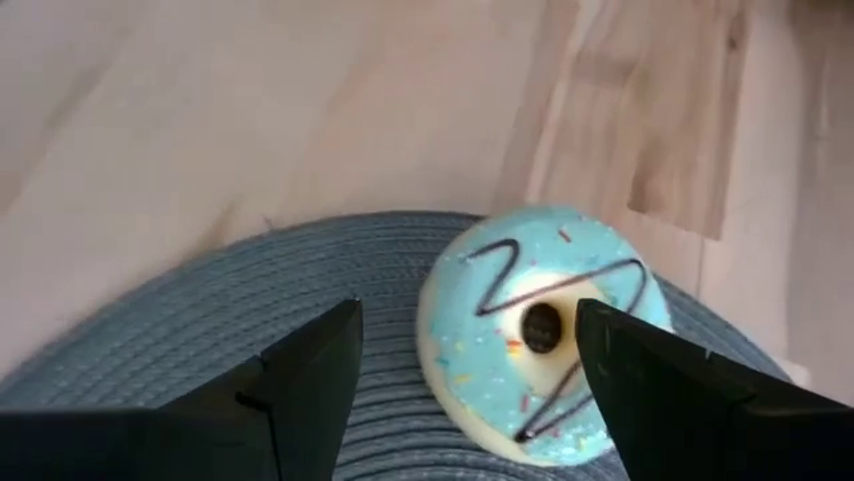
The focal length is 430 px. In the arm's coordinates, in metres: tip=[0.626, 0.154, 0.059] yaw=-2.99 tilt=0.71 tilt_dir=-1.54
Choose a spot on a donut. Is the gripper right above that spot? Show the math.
Donut: at (535, 333)
Spot straight below the gripper: (460, 332)
Offset right in the image ≈ 0.024 m
Offset up in the image ≈ 0.000 m
Image right, in the arm's axes = (cos(yaw), sin(yaw)) = (cos(-2.99), sin(-2.99)) = (-0.989, -0.151)
Image up, in the arm's axes = (-sin(yaw), cos(yaw)) = (0.151, -0.989)
Move = offset right · image right + offset up · image up = 0.024 · (-0.989, -0.151) + 0.000 · (0.151, -0.989) = (-0.024, -0.004) m
Goal = tip + move = (0.626, 0.154) + (-0.024, -0.004) = (0.602, 0.150) m
Distance to move = √((-0.024)² + (-0.004)²) = 0.024 m
Lined up (within 0.02 m)? 0.024 ≥ 0.02, so no
